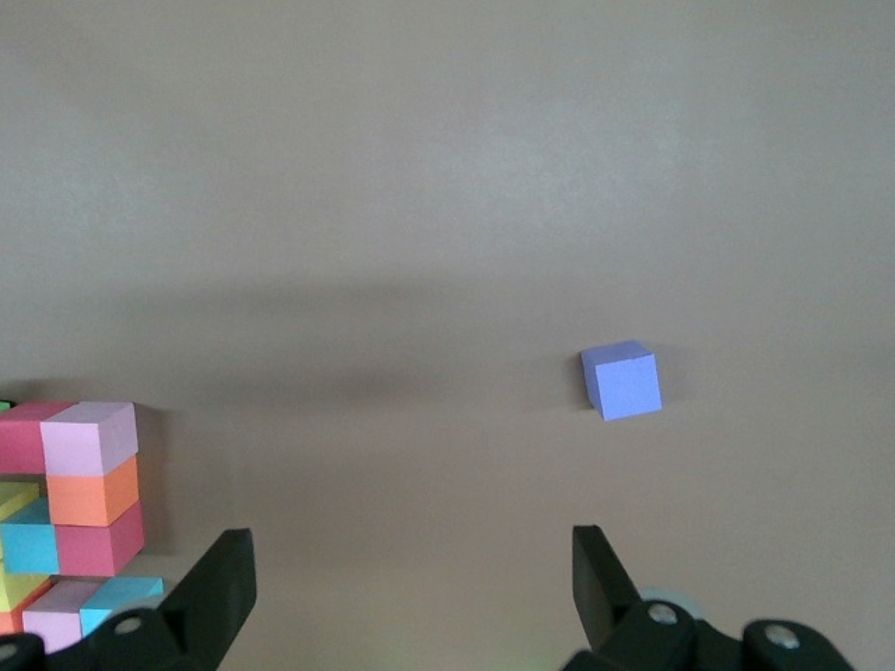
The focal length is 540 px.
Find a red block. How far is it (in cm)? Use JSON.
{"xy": [20, 422], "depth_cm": 54.9}
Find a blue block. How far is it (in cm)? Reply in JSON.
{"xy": [620, 371], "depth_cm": 52.9}
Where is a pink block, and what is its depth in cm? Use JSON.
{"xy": [91, 551], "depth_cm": 58.1}
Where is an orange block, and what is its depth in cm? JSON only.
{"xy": [94, 499], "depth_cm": 56.5}
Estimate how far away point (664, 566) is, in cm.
63.9
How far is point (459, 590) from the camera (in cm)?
64.9
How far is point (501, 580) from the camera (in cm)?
64.5
